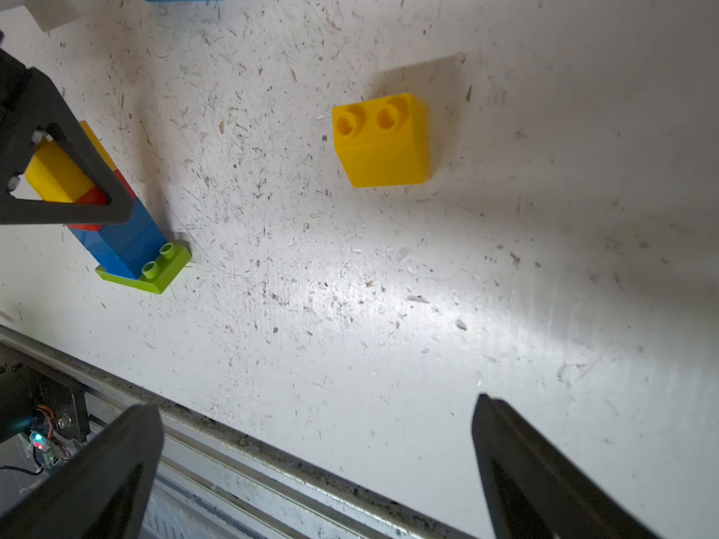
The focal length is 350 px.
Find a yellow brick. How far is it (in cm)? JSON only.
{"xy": [379, 128], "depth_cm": 12.6}
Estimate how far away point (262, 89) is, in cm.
18.5
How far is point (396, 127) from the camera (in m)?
0.12
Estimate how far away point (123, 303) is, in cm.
27.7
